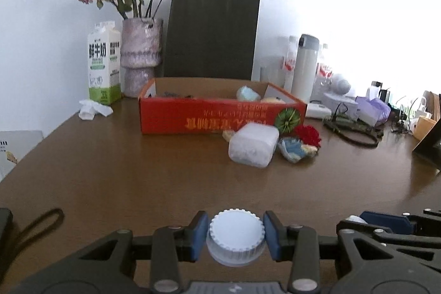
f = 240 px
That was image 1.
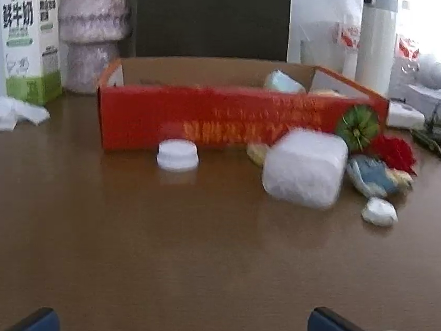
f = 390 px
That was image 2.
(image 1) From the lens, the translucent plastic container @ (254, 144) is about 34.8 centimeters away.
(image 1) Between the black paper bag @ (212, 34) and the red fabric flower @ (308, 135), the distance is 39.9 centimeters.
